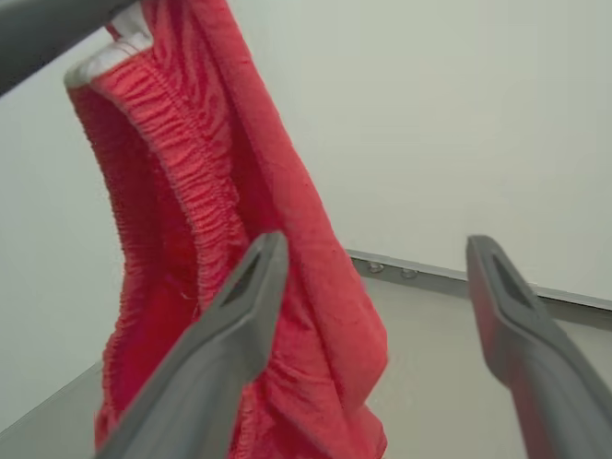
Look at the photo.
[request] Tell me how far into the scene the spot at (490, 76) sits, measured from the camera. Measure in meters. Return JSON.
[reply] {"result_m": 0.706}
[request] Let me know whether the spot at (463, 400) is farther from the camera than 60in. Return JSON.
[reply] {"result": false}
